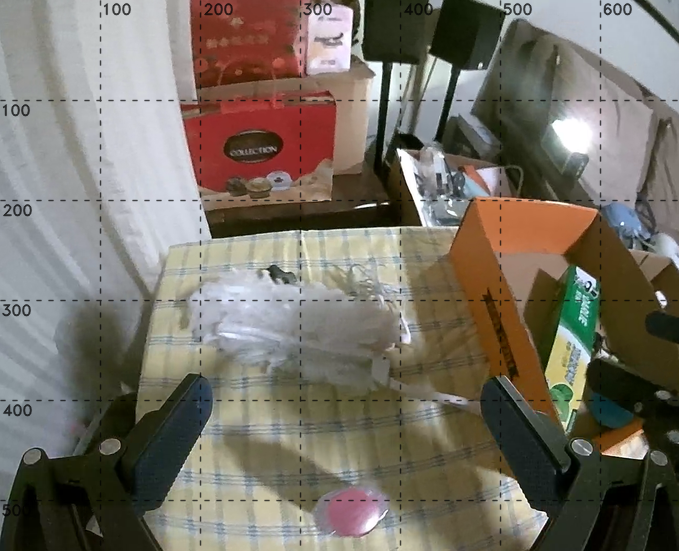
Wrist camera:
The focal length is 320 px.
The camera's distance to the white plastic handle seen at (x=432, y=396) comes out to 10.6 inches.
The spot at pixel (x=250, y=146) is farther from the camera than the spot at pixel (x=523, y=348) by 13.3 inches.
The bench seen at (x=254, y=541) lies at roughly 7.8 inches from the camera.
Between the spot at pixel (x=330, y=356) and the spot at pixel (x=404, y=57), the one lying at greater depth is the spot at pixel (x=404, y=57).
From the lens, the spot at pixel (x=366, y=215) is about 29.3 inches away.
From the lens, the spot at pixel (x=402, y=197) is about 28.6 inches away.
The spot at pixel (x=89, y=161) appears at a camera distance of 9.2 inches.
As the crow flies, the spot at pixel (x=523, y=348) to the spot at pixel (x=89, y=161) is 17.2 inches.
